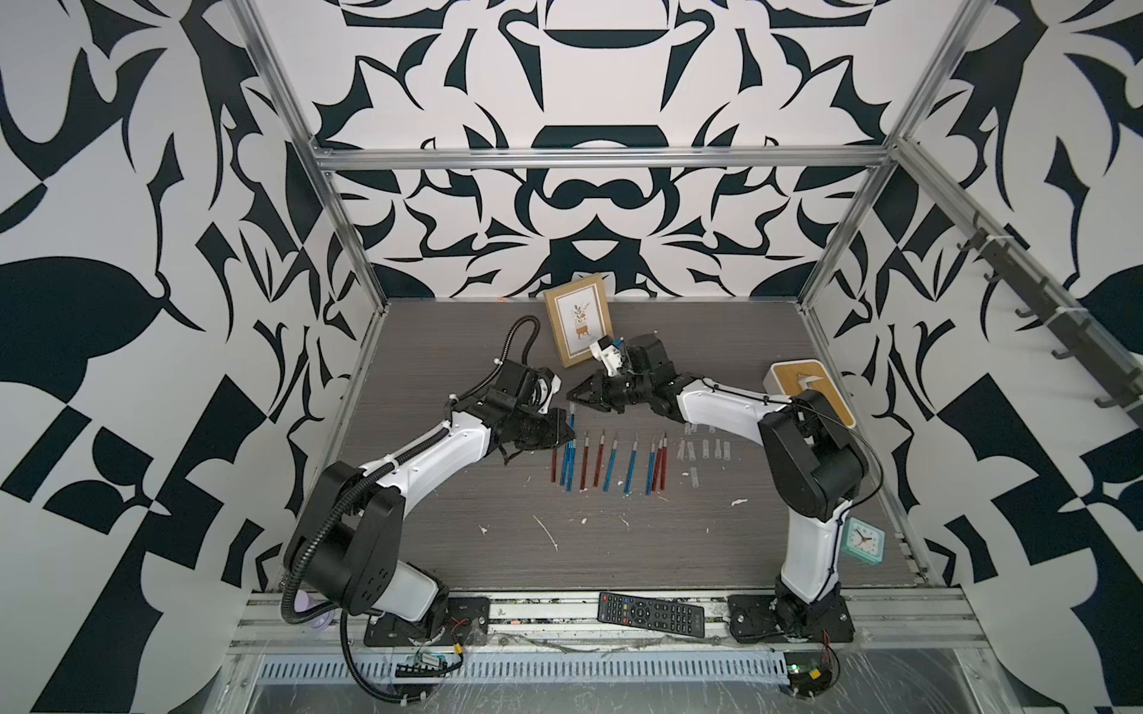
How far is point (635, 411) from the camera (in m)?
1.014
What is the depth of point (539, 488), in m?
0.907
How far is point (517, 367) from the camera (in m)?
0.704
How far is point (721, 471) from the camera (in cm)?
93.0
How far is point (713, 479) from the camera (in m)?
0.926
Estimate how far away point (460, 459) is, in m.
0.577
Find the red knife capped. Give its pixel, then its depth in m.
(596, 474), 0.922 m
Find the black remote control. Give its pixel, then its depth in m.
(618, 608), 0.761 m
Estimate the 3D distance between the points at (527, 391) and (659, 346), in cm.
23.6
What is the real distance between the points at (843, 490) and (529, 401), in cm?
44.0
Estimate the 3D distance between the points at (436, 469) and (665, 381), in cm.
41.7
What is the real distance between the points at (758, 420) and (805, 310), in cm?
86.1
